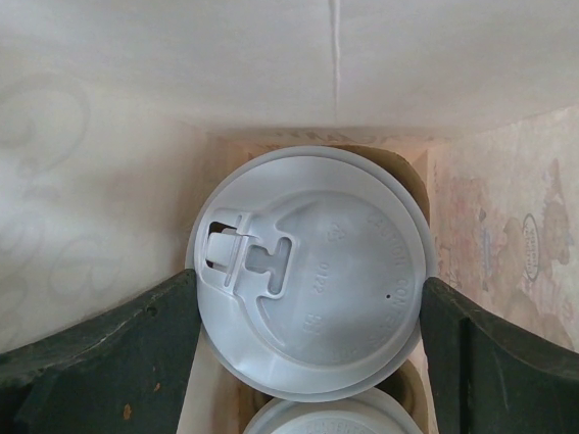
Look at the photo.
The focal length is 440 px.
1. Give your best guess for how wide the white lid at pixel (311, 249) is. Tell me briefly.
Close to 79 mm.
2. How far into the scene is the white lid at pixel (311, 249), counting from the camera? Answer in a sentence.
I'd say 146 mm.
